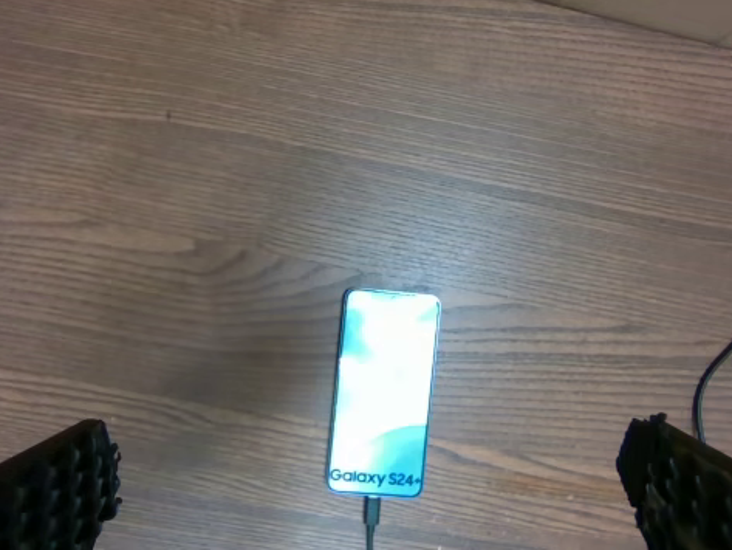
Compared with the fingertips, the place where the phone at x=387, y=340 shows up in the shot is higher.
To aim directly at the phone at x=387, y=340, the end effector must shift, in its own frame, down.
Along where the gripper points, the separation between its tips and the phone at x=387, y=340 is 26 cm.
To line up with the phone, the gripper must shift right.
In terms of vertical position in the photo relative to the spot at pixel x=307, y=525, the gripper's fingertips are further up.
